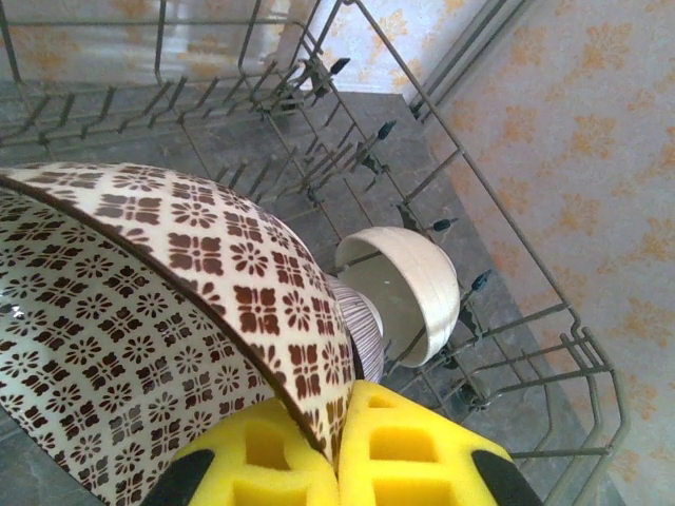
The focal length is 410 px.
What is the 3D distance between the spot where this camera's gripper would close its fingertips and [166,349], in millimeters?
76

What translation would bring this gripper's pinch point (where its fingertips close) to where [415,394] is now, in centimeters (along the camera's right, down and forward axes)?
(7.1, 10.6, 30.6)

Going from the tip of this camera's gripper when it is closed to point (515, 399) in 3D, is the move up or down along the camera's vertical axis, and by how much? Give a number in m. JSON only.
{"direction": "down", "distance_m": 0.130}

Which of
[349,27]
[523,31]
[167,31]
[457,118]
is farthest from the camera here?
[457,118]

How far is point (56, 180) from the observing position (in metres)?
0.06

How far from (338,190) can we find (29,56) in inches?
12.34

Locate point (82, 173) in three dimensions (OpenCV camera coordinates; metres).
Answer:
(-0.044, -0.013, 0.070)

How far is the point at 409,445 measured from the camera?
72 millimetres

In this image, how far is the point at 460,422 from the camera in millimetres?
404

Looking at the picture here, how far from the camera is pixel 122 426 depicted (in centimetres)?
13.4

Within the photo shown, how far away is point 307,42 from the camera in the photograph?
1.526 ft

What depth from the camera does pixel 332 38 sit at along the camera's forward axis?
0.48 meters

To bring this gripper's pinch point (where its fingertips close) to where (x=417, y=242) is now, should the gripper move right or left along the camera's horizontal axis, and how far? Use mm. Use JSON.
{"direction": "right", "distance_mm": 55}

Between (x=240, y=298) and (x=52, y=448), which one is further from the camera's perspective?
(x=52, y=448)

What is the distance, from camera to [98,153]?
1.221ft

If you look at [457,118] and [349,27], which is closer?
[349,27]

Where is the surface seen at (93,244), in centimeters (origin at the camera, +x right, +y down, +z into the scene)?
(-7.5, -0.2, 12.3)

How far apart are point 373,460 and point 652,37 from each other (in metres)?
0.53

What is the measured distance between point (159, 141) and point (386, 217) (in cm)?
25.8

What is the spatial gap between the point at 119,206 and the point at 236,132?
418 millimetres

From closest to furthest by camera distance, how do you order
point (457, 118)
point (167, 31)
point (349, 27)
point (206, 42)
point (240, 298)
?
point (240, 298) → point (167, 31) → point (206, 42) → point (349, 27) → point (457, 118)

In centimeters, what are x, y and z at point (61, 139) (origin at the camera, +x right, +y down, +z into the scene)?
(-24.9, -9.8, 36.4)

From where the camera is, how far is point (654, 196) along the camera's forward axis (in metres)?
0.43

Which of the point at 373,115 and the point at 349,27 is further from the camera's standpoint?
the point at 373,115

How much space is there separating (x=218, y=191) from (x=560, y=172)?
53.1 cm

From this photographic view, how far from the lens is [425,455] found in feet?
0.23

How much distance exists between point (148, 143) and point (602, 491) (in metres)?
0.60
